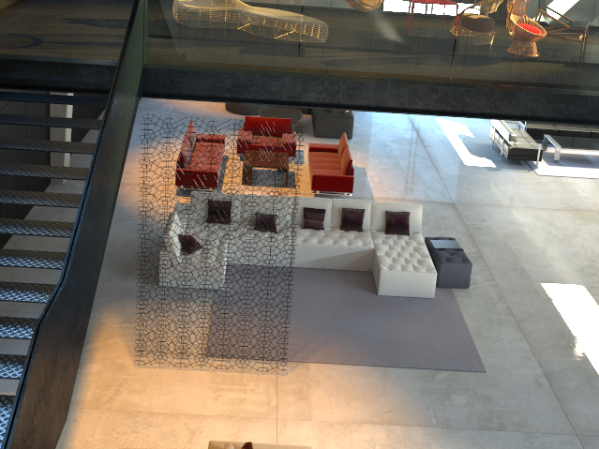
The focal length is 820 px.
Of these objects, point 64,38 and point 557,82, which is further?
point 557,82

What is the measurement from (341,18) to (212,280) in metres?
6.17

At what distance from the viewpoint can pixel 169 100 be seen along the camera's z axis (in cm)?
2153

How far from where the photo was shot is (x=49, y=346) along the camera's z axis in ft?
19.2

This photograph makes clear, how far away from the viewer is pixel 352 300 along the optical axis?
12513mm

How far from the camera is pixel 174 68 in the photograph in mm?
9036

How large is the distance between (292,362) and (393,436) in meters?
1.74

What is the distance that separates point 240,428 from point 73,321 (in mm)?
3607

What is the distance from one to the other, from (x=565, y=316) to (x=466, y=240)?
8.65ft

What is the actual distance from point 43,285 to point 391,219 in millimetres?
7387

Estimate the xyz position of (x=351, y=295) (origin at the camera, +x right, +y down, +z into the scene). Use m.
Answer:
(0.78, 1.04, 12.64)

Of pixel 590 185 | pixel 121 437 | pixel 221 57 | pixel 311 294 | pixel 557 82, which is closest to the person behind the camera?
pixel 121 437

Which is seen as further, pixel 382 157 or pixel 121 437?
pixel 382 157

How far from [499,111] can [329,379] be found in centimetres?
394

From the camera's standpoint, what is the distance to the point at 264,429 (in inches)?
382

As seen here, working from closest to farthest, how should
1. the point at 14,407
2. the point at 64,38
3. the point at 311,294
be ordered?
1. the point at 14,407
2. the point at 64,38
3. the point at 311,294

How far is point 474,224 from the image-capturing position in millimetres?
15476

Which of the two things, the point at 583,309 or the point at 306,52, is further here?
the point at 306,52

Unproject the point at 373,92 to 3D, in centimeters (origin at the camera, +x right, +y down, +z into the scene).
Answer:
(85, -150, 929)

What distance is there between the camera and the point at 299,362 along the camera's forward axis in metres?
11.0

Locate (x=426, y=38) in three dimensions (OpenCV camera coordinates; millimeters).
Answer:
(2113, -3073, 13445)

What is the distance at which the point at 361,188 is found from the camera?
16.7m

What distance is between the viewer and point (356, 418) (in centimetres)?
1002
